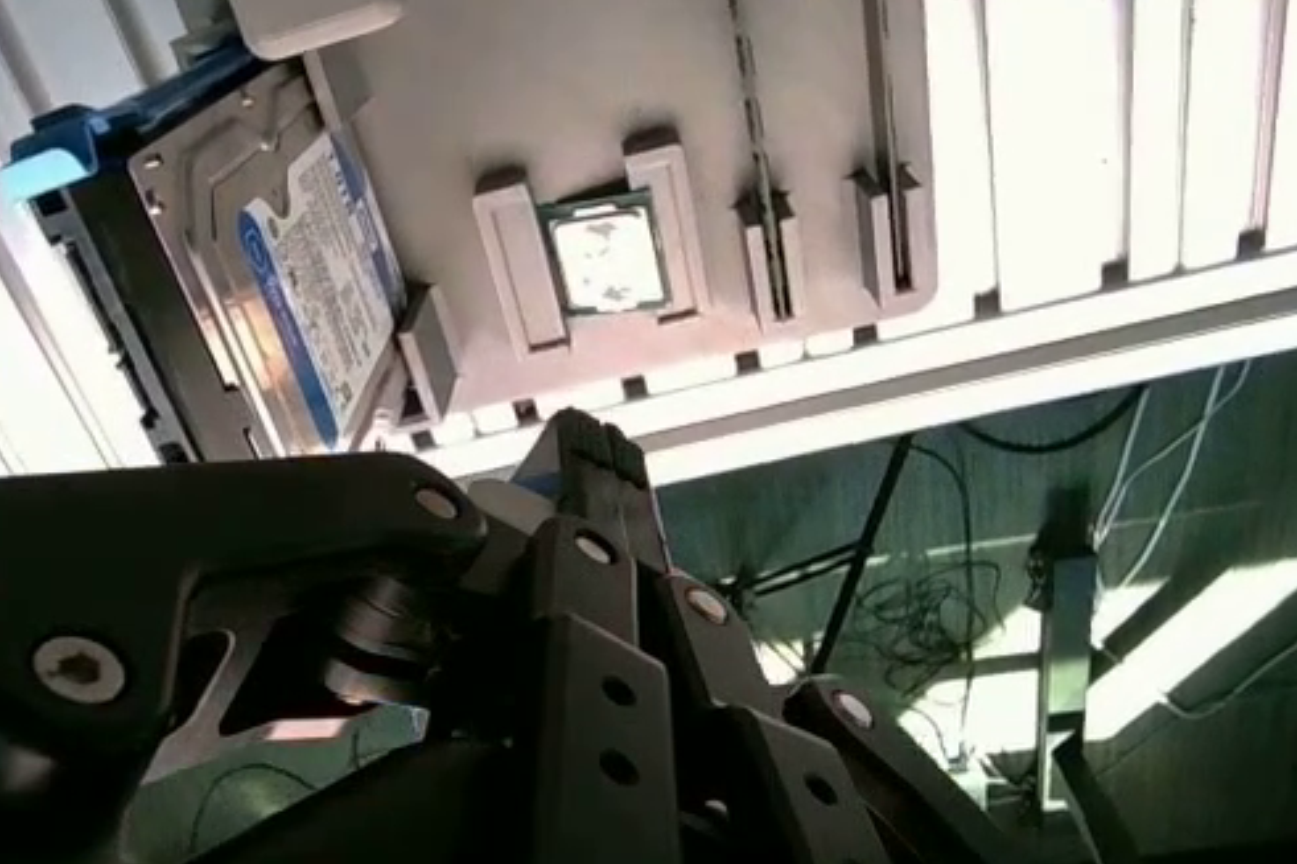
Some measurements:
Input: Give your best guess for how wide the processor chip is.
Output: about 1.3 in
